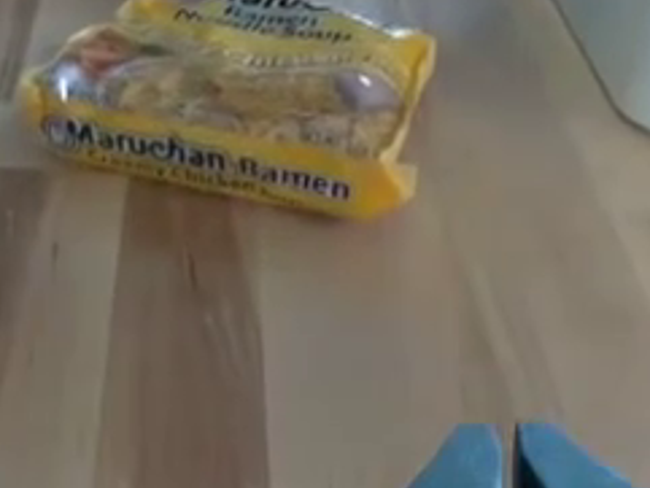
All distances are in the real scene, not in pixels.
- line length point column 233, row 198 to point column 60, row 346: 8.5 centimeters
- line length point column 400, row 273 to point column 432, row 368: 4.2 centimeters
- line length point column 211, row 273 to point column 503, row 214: 11.1 centimeters
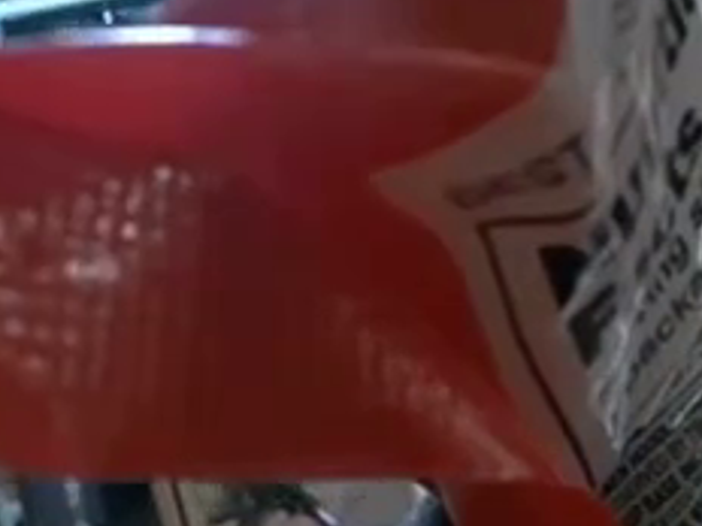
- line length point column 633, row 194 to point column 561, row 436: 1.8 centimeters
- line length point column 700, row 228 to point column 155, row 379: 4.2 centimeters
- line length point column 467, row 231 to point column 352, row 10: 1.6 centimeters
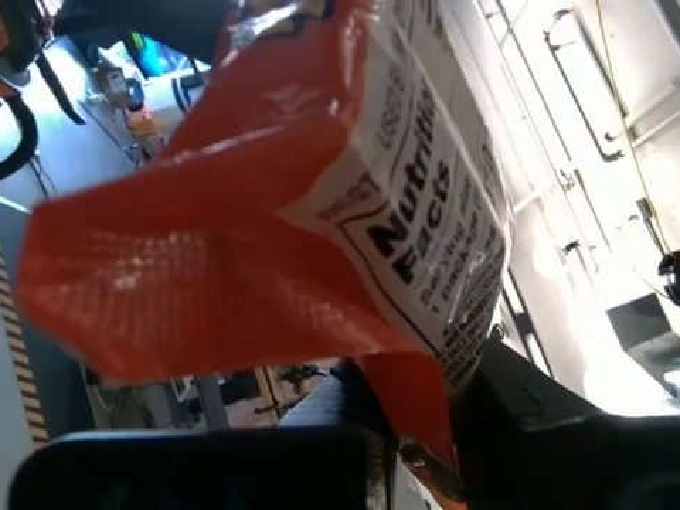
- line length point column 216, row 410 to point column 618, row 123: 287.1 centimeters
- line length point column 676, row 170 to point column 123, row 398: 329.8 centimeters
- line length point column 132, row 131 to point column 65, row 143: 194.9 centimeters
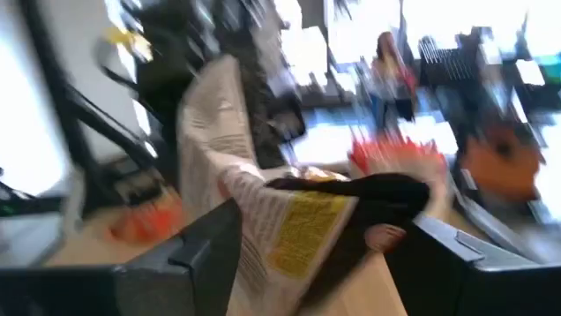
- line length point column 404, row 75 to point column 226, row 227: 225.4 centimeters
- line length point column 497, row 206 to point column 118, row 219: 234.6 centimeters
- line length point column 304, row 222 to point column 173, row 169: 17.1 centimeters
